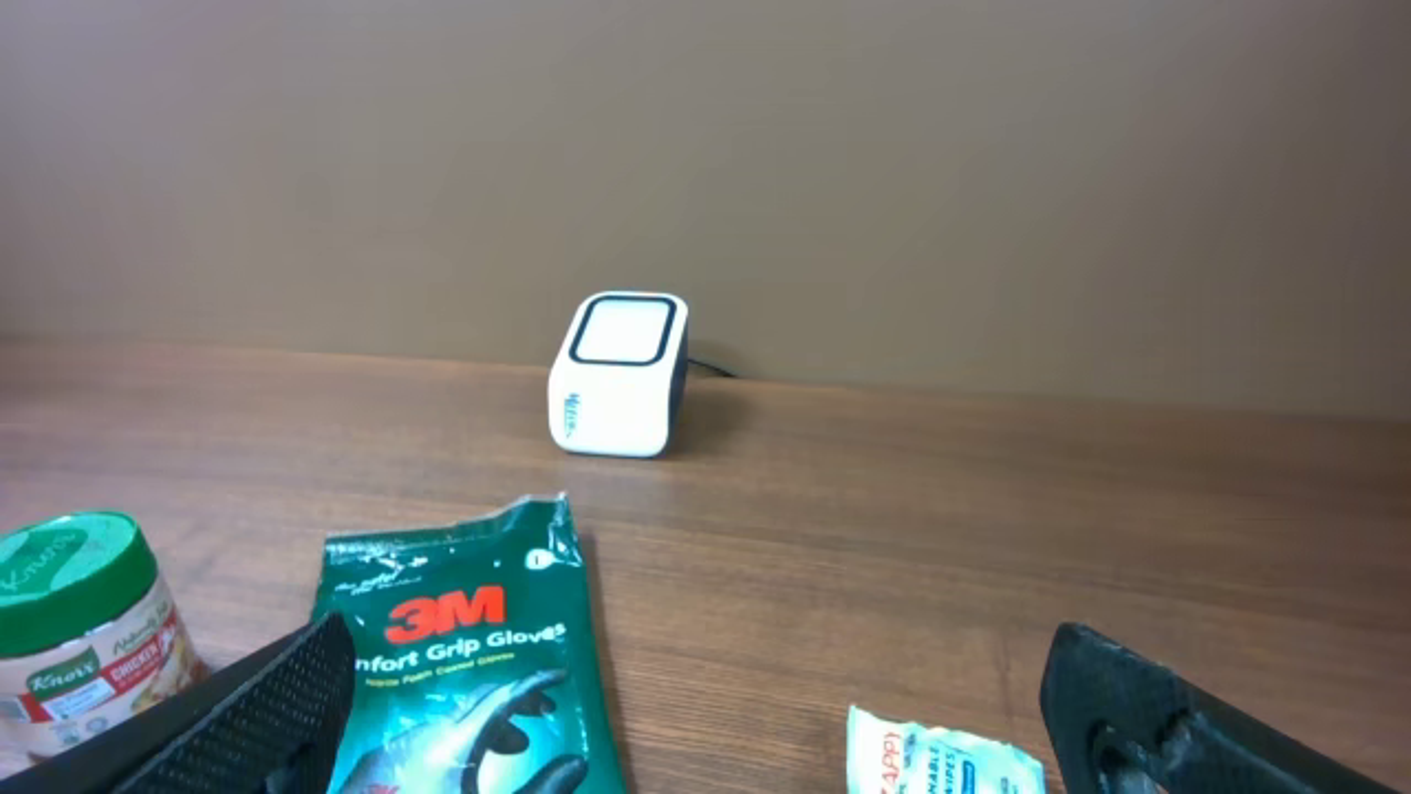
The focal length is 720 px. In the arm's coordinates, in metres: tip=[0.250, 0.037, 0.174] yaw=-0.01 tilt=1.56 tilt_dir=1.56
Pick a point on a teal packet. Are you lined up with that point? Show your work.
Teal packet: pixel (477, 720)
Where the gripper would land if lowered straight down: below the image
Error right in the image ≈ -0.092 m
Error up in the image ≈ 0.133 m
Image right, in the arm's axes = (cos(yaw), sin(yaw)) = (cos(-0.01), sin(-0.01)) = (1.000, -0.010)
Image up, in the arm's axes = (-sin(yaw), cos(yaw)) = (0.010, 1.000)
Move = error right * image right + error up * image up = -0.092 * (1.000, -0.010) + 0.133 * (0.010, 1.000) = (-0.091, 0.134) m
Goal = tip + move = (0.250, 0.037) + (-0.091, 0.134) = (0.159, 0.171) m
Length of the move = sqrt((-0.091)^2 + 0.134^2) = 0.162 m
Lined up (within 0.02 m)? 0.162 >= 0.02, so no
